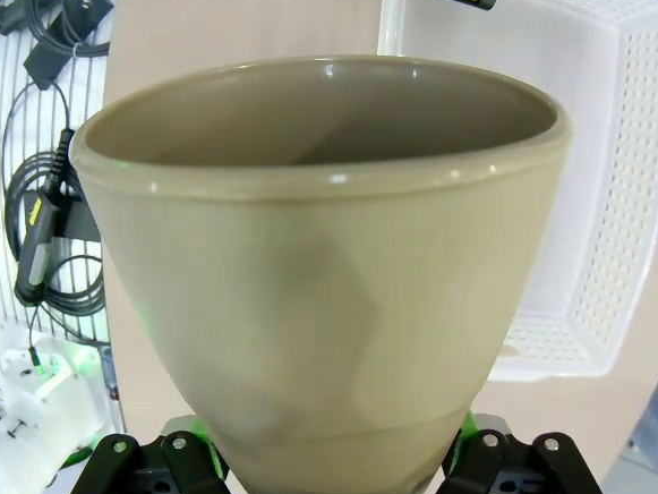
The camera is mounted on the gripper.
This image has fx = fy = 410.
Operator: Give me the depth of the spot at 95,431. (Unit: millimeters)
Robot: 562 mm
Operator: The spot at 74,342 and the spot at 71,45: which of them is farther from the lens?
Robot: the spot at 74,342
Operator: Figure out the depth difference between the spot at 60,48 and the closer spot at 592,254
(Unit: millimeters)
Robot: 90 mm
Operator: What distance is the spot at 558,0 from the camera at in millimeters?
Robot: 244 mm
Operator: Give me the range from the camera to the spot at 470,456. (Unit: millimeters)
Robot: 85 mm
